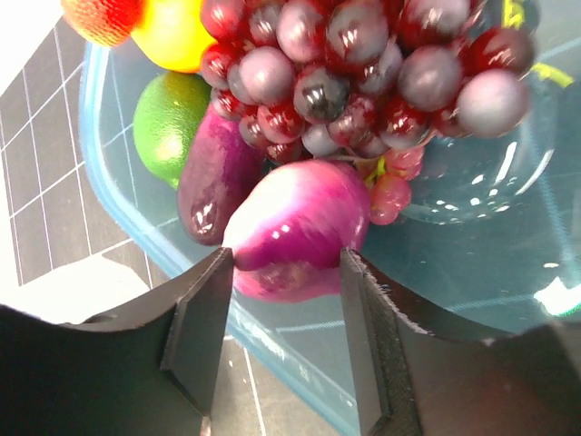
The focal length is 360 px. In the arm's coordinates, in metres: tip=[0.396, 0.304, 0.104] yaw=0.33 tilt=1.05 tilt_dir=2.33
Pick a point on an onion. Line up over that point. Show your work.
Onion: at (295, 232)
Spot straight below the gripper: (285, 260)
Error right in the image ≈ 0.011 m
Error up in the image ≈ 0.012 m
Image right, in the arm's axes = (cos(yaw), sin(yaw)) = (cos(0.33), sin(0.33)) = (0.946, 0.324)
Image up, in the arm's axes = (-sin(yaw), cos(yaw)) = (-0.324, 0.946)
Move = error right × image right + error up × image up = 0.011 × (0.946, 0.324) + 0.012 × (-0.324, 0.946) = (0.007, 0.015) m
Goal = tip + move = (0.396, 0.304) + (0.007, 0.015) = (0.403, 0.319) m
Length of the move = √(0.007² + 0.015²) = 0.017 m
Lined up already (within 0.02 m)? 0.017 < 0.02, so yes
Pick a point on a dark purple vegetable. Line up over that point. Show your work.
Dark purple vegetable: at (213, 186)
Spot straight below the gripper: (285, 260)
Error right in the image ≈ -0.060 m
Error up in the image ≈ 0.037 m
Image right, in the arm's axes = (cos(yaw), sin(yaw)) = (cos(0.33), sin(0.33)) = (0.946, 0.324)
Image up, in the arm's axes = (-sin(yaw), cos(yaw)) = (-0.324, 0.946)
Move = error right × image right + error up × image up = -0.060 × (0.946, 0.324) + 0.037 × (-0.324, 0.946) = (-0.069, 0.016) m
Goal = tip + move = (0.396, 0.304) + (-0.069, 0.016) = (0.327, 0.320) m
Length of the move = √((-0.069)² + 0.016²) = 0.071 m
Lined up already (within 0.02 m)? 0.071 ≥ 0.02, so no
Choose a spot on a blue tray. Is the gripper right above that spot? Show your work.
Blue tray: at (454, 272)
Spot straight below the gripper: (285, 260)
Error right in the image ≈ 0.050 m
Error up in the image ≈ -0.009 m
Image right, in the arm's axes = (cos(yaw), sin(yaw)) = (cos(0.33), sin(0.33)) = (0.946, 0.324)
Image up, in the arm's axes = (-sin(yaw), cos(yaw)) = (-0.324, 0.946)
Move = error right × image right + error up × image up = 0.050 × (0.946, 0.324) + (-0.009) × (-0.324, 0.946) = (0.050, 0.008) m
Goal = tip + move = (0.396, 0.304) + (0.050, 0.008) = (0.446, 0.312) m
Length of the move = √(0.050² + 0.008²) = 0.051 m
Lined up (within 0.02 m)? 0.051 ≥ 0.02, so no
